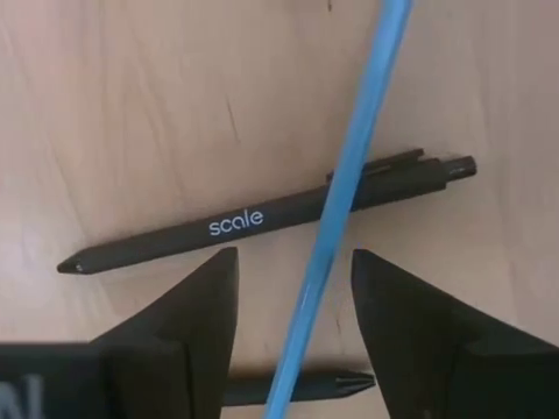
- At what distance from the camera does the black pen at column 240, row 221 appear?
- Roughly 12.3 centimetres.
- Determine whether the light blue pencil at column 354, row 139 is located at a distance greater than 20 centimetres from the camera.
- No.
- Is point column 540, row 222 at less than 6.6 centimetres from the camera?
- No.
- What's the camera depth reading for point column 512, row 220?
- Roughly 12.2 centimetres.
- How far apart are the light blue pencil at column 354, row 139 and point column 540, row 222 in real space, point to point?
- Roughly 6.5 centimetres.
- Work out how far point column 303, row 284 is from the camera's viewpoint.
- Roughly 13.0 centimetres.
